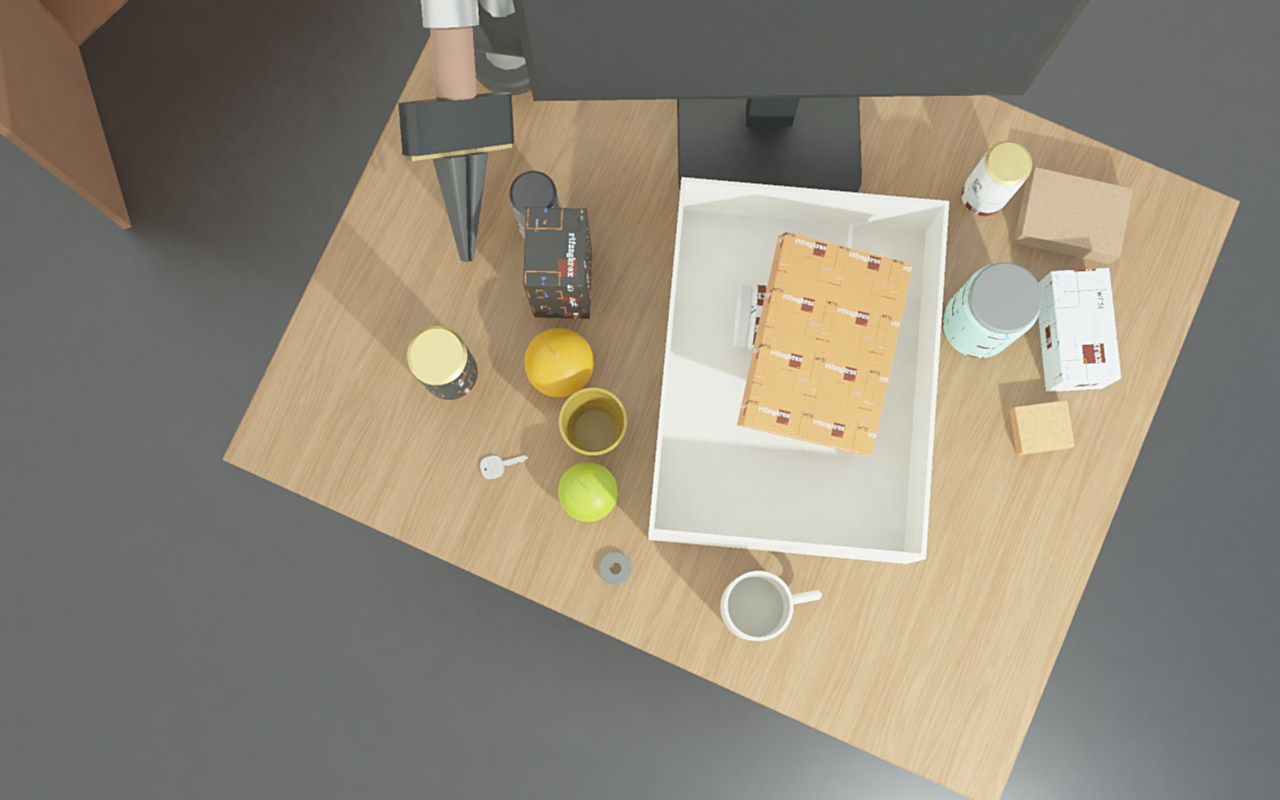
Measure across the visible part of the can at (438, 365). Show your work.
Physical size: about 6.4 cm
Endpoints: (418, 379), (466, 347)
Apparent size = sqrt((466 - 418)^2 + (379 - 347)^2) = 58 px
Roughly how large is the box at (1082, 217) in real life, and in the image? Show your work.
Physical size: about 12.3 cm
Endpoints: (1021, 204), (1125, 227)
Apparent size = sqrt((1125 - 1021)^2 + (227 - 204)^2) = 107 px
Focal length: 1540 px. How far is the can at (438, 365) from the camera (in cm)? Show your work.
Depth = focal length * physical size / apparent size = 1540 * 6.4 / 58 = 169.9 cm
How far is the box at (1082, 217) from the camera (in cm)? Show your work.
Depth = focal length * physical size / apparent size = 1540 * 12.3 / 107 = 177.0 cm
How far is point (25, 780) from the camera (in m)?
2.602
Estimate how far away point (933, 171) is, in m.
1.856
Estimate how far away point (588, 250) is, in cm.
174.1
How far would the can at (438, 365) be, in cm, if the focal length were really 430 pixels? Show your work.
Depth = focal length * physical size / apparent size = 430 * 6.4 / 58 = 47.4 cm
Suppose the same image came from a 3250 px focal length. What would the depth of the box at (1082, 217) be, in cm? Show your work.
Depth = focal length * physical size / apparent size = 3250 * 12.3 / 107 = 373.6 cm
